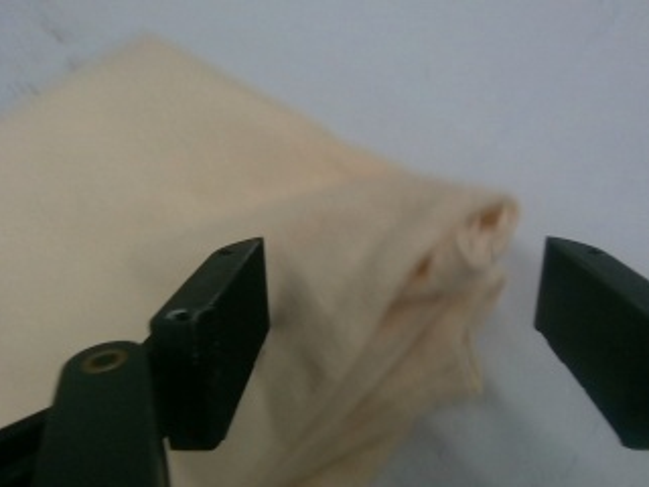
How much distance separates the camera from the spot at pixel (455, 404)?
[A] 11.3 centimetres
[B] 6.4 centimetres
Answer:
[A] 11.3 centimetres
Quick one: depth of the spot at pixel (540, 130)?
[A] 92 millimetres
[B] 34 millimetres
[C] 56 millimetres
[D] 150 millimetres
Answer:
[D] 150 millimetres
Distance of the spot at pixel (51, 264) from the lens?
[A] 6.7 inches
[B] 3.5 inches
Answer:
[A] 6.7 inches
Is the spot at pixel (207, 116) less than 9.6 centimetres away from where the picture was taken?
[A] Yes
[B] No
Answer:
[B] No
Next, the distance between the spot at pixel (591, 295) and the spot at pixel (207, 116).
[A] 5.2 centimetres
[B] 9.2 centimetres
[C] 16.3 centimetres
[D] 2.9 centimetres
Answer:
[C] 16.3 centimetres
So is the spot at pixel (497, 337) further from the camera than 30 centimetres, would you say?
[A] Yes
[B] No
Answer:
[B] No
